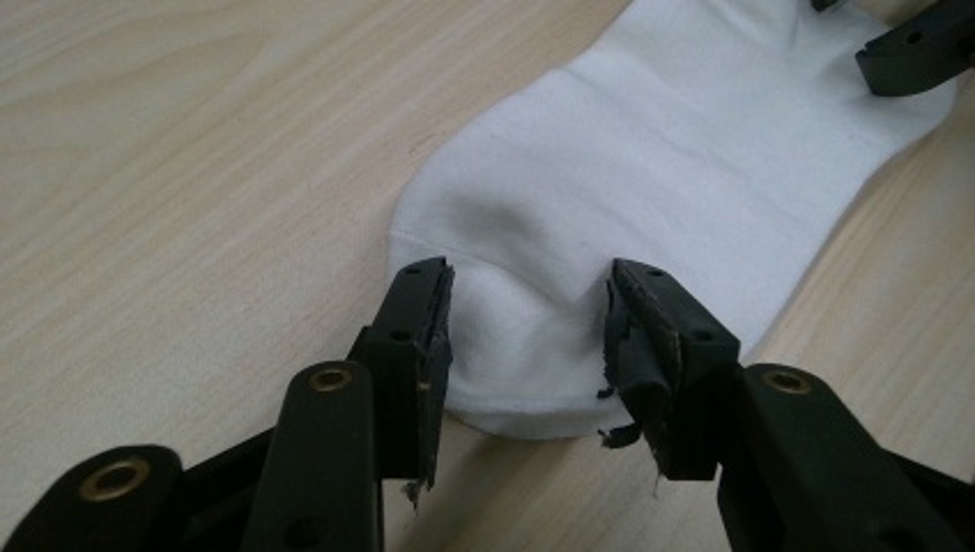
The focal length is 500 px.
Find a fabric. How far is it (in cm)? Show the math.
Pixel: (681, 155)
Opposite edges: (568, 65), (762, 330)
Apparent size = √((762 - 568)² + (330 - 65)²) = 328 px
Actual size ≈ 8.4 cm
Depth = focal length · actual size / apparent size = 500 · 8.4 / 328 = 12.8 cm
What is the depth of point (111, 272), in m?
0.113
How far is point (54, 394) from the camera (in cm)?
10.2
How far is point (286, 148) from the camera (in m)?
0.130
